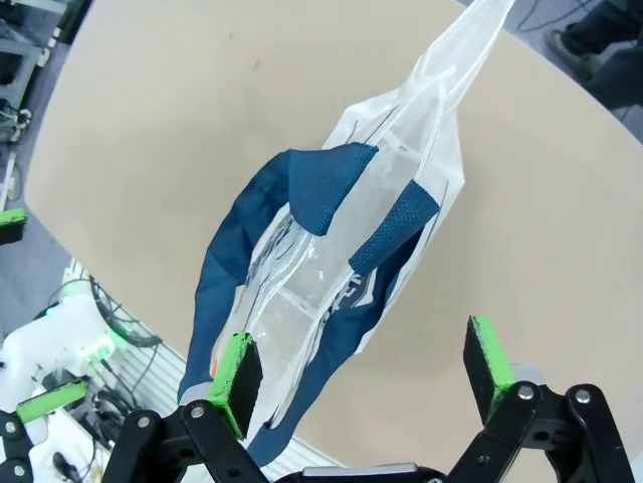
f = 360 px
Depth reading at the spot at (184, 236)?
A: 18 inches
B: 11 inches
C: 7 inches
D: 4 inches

A

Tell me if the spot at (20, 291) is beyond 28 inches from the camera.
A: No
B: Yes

B

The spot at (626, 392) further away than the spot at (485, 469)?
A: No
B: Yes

B

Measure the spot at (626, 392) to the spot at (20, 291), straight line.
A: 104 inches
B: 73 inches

A

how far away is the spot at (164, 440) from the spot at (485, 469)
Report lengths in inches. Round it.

3 inches.

